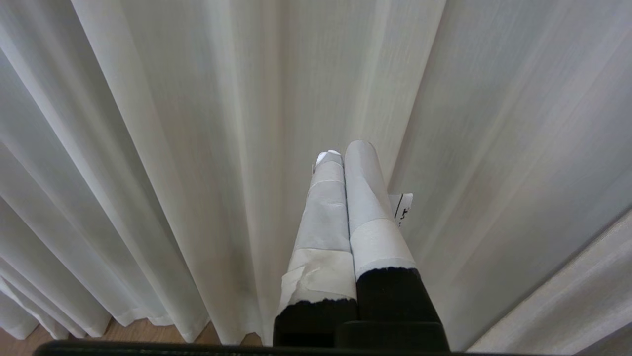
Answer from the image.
What distance separates point <127, 329> from the camera, in inches? Number only.
=> 38.0
For this image, determine the depth of point <241, 254>. I need it in inches. Number only.
=> 27.1
Is the separation between point <203, 336> and the camera under 24 inches? Write 1 for yes and 0 for no.
=> 0
